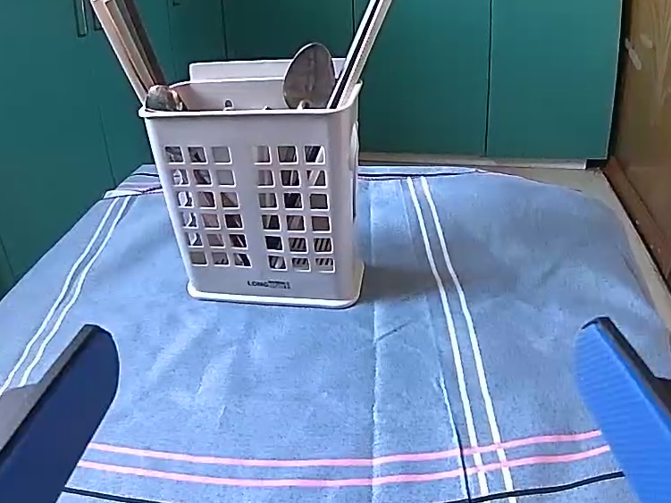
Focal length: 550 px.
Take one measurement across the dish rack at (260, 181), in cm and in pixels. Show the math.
True span ≈ 18.3 cm
Edges: (249, 62), (252, 302)
Span in the image = √((252 - 249)² + (302 - 62)²) = 240 px
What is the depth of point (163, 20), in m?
1.32
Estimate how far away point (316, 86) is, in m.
0.39
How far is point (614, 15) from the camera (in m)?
1.53
